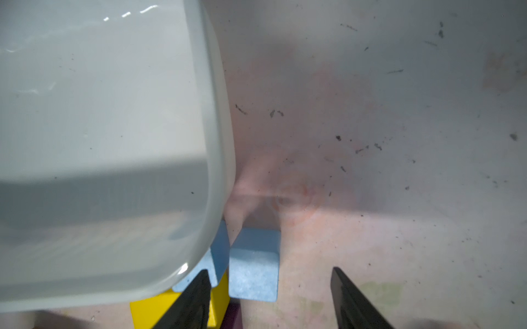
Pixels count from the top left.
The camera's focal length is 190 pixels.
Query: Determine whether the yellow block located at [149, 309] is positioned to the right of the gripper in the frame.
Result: no
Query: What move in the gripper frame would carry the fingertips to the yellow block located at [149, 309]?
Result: left: 0.077 m, down: 0.041 m, forward: 0.007 m
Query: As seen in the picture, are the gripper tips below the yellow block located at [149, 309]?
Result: no
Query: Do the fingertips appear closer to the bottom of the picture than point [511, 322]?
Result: no
